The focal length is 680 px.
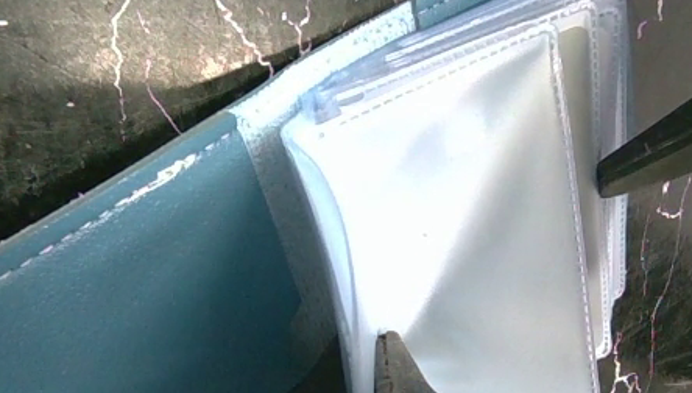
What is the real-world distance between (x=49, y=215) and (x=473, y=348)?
90 mm

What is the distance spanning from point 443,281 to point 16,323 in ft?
0.261

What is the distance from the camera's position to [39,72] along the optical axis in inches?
3.87

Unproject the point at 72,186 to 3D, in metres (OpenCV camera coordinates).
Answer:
(-0.042, -0.001, 0.105)

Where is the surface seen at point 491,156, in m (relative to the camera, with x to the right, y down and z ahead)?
(0.029, -0.008, 0.134)

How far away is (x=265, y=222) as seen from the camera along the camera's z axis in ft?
0.385

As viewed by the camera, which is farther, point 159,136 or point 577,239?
point 577,239

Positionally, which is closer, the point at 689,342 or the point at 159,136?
the point at 159,136

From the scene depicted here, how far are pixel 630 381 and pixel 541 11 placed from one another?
164mm

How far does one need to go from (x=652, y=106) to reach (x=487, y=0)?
0.253ft

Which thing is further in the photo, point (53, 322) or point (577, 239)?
point (577, 239)

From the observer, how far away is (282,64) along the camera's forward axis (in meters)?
0.119

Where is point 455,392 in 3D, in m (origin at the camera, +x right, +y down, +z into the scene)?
(0.026, 0.046, 0.153)

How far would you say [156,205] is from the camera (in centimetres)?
10.6

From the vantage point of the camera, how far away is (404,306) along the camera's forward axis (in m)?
0.139

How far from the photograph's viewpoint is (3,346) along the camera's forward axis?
0.323ft

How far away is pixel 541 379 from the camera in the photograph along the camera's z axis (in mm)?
150

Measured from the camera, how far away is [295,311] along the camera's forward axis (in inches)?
4.99

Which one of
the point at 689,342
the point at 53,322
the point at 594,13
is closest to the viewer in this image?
the point at 53,322

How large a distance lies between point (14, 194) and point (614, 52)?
122 mm

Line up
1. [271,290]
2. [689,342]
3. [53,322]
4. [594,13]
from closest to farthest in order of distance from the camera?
1. [53,322]
2. [271,290]
3. [594,13]
4. [689,342]

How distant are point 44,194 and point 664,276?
0.663 feet

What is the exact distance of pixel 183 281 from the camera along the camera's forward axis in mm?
111
